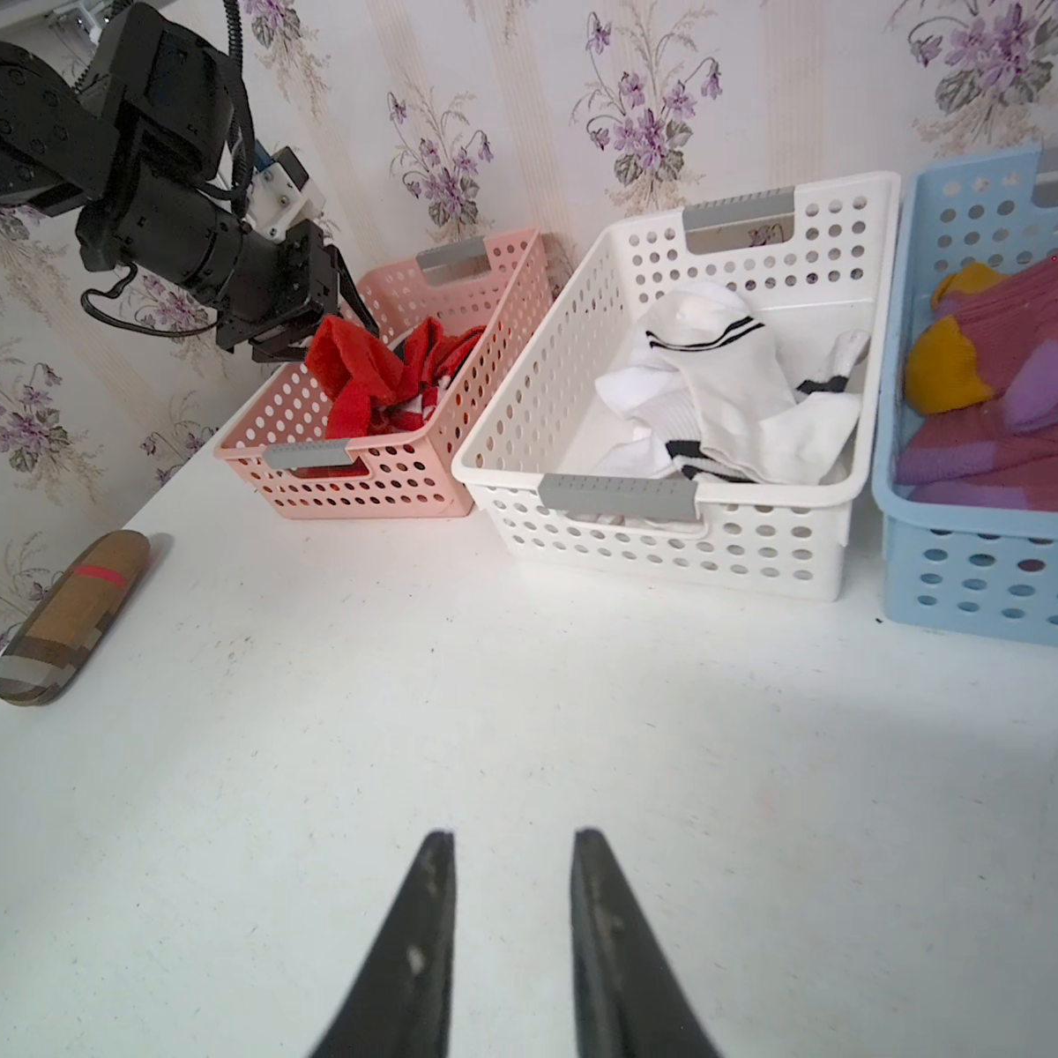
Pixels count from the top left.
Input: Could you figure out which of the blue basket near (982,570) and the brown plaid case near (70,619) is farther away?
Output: brown plaid case
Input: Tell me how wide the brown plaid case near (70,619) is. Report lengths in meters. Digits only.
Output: 0.057
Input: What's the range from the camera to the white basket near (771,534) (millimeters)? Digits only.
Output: 268
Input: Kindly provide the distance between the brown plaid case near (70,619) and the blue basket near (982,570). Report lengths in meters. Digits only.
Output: 0.602
